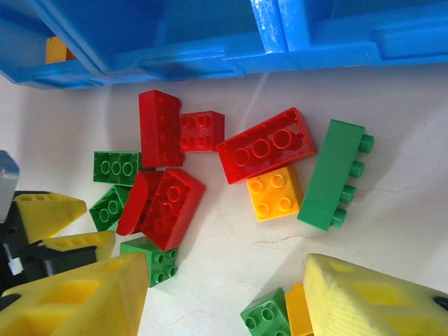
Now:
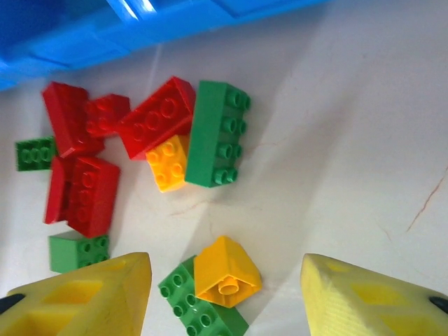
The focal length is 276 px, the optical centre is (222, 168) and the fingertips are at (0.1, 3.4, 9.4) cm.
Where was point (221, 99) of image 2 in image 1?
[356, 142]
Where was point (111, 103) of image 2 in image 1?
[211, 121]
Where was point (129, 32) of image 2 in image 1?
[263, 59]
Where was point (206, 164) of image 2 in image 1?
[327, 206]
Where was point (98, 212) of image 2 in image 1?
[179, 227]
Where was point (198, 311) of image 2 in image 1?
out of view
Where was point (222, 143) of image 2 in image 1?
[346, 186]
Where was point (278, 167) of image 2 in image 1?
[394, 216]
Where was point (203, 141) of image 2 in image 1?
[326, 181]
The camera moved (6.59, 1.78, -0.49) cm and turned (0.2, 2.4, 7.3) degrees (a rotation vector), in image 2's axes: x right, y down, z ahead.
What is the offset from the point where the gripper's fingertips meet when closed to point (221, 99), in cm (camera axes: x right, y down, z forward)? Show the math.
Same point in image 1: (356, 142)
Lens distortion: small
Corrected for the turn = (356, 142) rotated by (-0.2, -2.4, -7.3) degrees = (338, 128)
Disparity in x = 338 - 221 = 117 px
Pixels from centre = 338 - 222 = 116 px
Depth = (focal length * move right - pixels from centre * move ahead) / disparity = (276 * 6.59 - 116 * (-0.49)) / 117 = (1818.84 - (-56.84)) / 117 = 1875.68 / 117 = 16.0 cm
Right of the camera = (x - centre x) * depth / focal length = (221 - 222) * 16.0 / 276 = -0.1 cm
Down from the camera = (y - centre y) * depth / focal length = (99 - 168) * 16.0 / 276 = -4.0 cm
Offset = (right, down, depth) - fingertips = (-0.1, -4.0, 16.0) - (0.1, 3.4, 9.4) = (-0.2, -7.4, 6.6) cm
Would the fingertips close on that exact spot? no
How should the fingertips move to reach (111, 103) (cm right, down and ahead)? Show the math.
Same point in image 1: (211, 121)
Lens distortion: small
Corrected for the turn = (211, 121) rotated by (-0.2, -2.4, -7.3) degrees = (194, 124)
Disparity in x = 194 - 111 = 83 px
Pixels from centre = 194 - 222 = -28 px
Depth = (focal length * move right - pixels from centre * move ahead) / disparity = (276 * 6.59 - (-28) * (-0.49)) / 83 = (1818.84 - 13.72) / 83 = 1805.12 / 83 = 21.7 cm
Right of the camera = (x - centre x) * depth / focal length = (111 - 222) * 21.7 / 276 = -8.7 cm
Down from the camera = (y - centre y) * depth / focal length = (103 - 168) * 21.7 / 276 = -5.1 cm
Offset = (right, down, depth) - fingertips = (-8.7, -5.1, 21.7) - (0.1, 3.4, 9.4) = (-8.8, -8.5, 12.3) cm
Would the fingertips close on that exact spot? no
